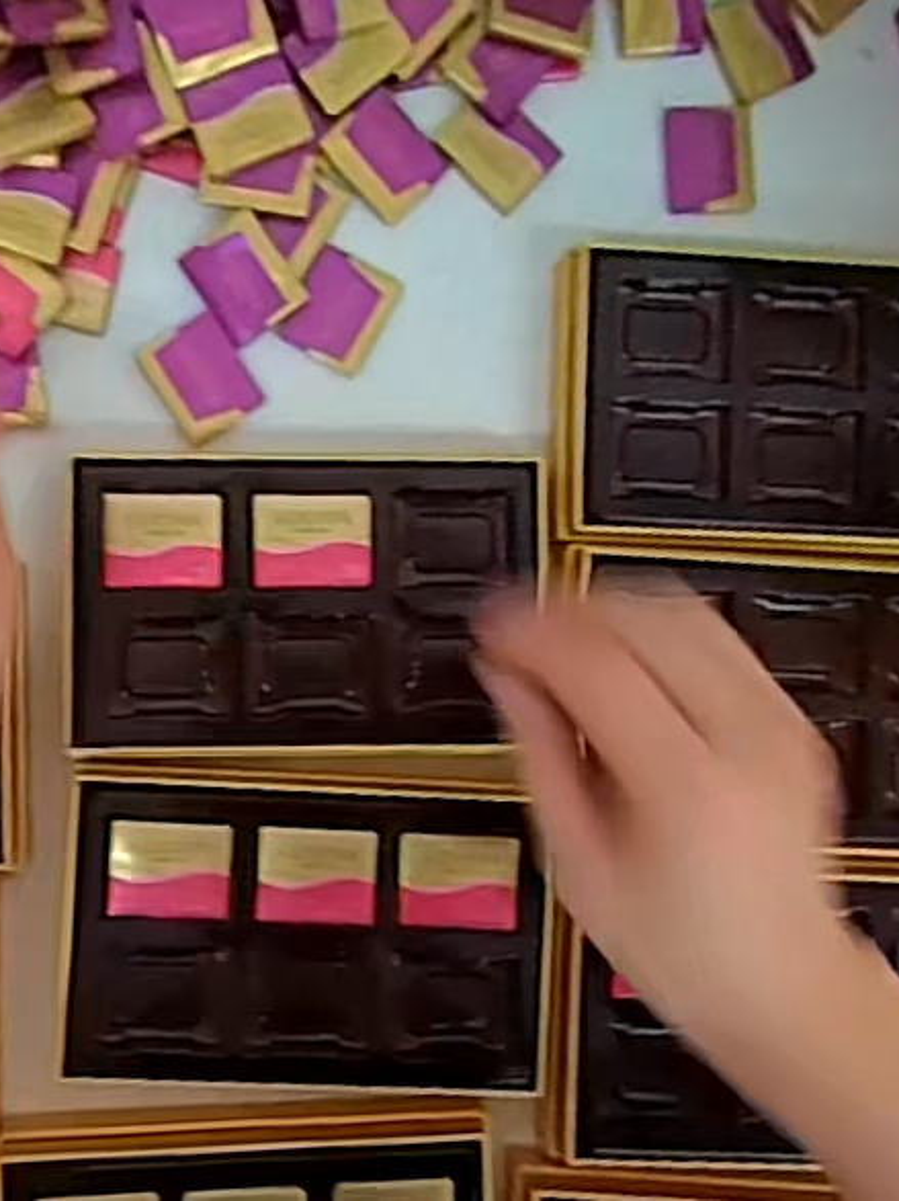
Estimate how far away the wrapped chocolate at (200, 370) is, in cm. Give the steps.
Edges: (169, 331), (234, 428)
Physical span: about 4.2 cm
Span in pixels = sqrt((234 - 169)^2 + (428 - 331)^2) = 117 px
Focal length: about 1150 px
Depth = focal length * physical span / span in pixels = 1150 * 4.2 / 117 = 41.3 cm
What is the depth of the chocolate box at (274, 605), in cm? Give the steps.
Edges: (72, 575), (536, 575)
Physical span: about 16.1 cm
Span in pixels = 536 - 72 = 464 px
Depth = focal length * physical span / span in pixels = 1150 * 16.1 / 464 = 39.9 cm
